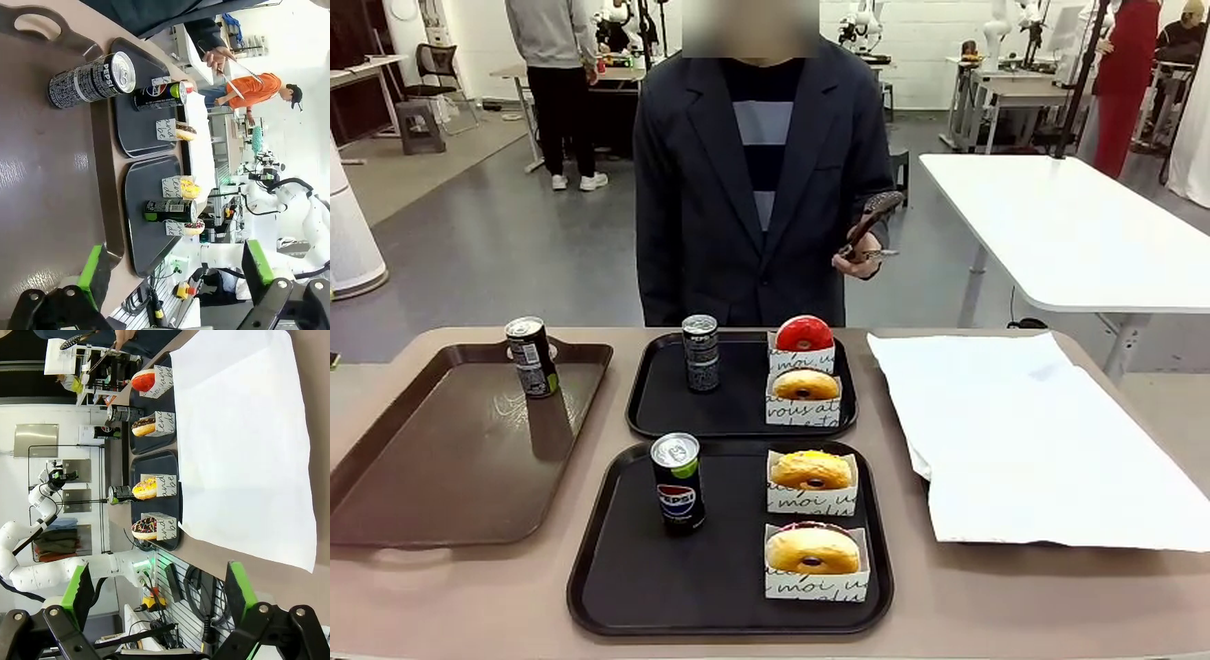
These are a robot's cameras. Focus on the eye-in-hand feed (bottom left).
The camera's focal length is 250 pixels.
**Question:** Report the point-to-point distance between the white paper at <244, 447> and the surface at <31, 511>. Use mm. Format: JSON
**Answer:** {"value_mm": 4128}

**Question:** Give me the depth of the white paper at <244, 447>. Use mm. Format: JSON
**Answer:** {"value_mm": 381}

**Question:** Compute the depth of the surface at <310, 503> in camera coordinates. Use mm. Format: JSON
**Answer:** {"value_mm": 279}

